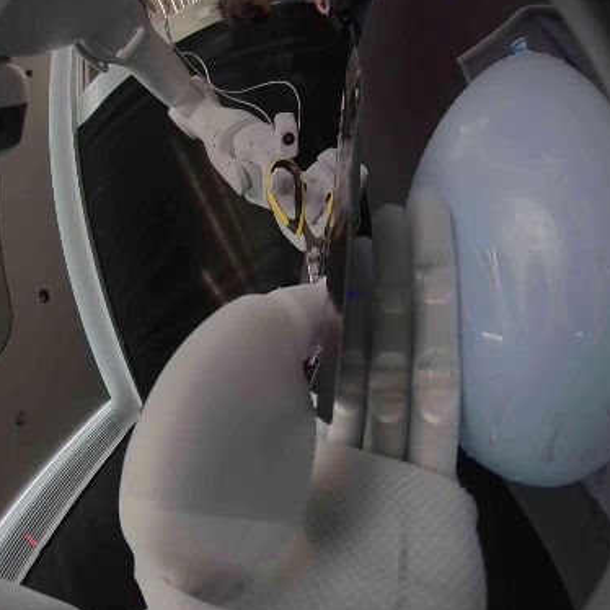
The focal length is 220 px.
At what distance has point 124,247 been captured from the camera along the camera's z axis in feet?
3.281

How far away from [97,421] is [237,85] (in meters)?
1.693

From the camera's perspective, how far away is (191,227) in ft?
3.524

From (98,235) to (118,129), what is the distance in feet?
1.699

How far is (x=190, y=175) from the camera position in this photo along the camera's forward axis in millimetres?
1019

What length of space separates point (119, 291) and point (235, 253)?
0.742 m

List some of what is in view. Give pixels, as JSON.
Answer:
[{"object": "balloon", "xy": [542, 266]}]

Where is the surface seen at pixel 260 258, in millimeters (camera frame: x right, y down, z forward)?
(-235, -200, 1156)

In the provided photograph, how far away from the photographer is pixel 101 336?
3.155 ft

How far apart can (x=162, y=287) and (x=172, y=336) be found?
240mm

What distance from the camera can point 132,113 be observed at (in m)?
0.865

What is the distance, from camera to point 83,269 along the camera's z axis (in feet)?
2.879

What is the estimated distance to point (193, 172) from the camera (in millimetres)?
1018

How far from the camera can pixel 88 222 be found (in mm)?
902

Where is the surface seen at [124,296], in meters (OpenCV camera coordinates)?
(-1.058, -0.066, 1.048)
